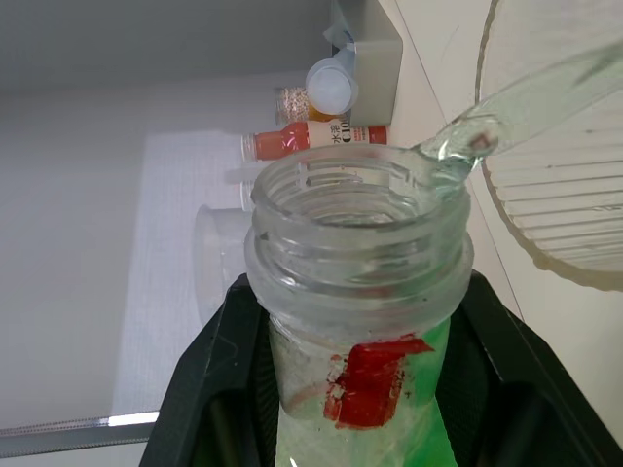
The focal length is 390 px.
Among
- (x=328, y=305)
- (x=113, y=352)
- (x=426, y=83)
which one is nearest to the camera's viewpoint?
(x=328, y=305)

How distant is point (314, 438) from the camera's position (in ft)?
0.243

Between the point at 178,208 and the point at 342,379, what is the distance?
0.747m

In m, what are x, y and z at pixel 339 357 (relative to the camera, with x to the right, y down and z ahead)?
(0.004, 0.019, 0.061)

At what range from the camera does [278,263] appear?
0.062m

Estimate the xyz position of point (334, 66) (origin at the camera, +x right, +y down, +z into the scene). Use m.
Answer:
(0.025, -0.191, 0.436)

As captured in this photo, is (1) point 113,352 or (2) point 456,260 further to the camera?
(1) point 113,352

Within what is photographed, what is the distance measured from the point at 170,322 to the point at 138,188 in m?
0.281

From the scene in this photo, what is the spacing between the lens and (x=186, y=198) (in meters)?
0.766

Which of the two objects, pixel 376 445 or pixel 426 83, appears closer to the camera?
pixel 376 445

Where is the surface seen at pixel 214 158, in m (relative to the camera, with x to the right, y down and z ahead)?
(-0.200, -0.157, 0.791)

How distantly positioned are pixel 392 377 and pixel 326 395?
0.012 meters

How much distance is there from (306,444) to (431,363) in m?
0.031

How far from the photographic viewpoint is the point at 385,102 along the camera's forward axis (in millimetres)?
463

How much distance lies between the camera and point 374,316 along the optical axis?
0.058 meters

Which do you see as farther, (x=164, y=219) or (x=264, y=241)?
(x=164, y=219)

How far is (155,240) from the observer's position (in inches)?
28.75

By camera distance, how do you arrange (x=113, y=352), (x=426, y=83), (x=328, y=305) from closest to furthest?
1. (x=328, y=305)
2. (x=426, y=83)
3. (x=113, y=352)

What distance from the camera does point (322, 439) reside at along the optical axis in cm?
7.3

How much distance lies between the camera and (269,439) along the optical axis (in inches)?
2.56

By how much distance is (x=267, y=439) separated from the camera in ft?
0.208

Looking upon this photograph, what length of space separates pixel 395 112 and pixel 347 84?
0.073m
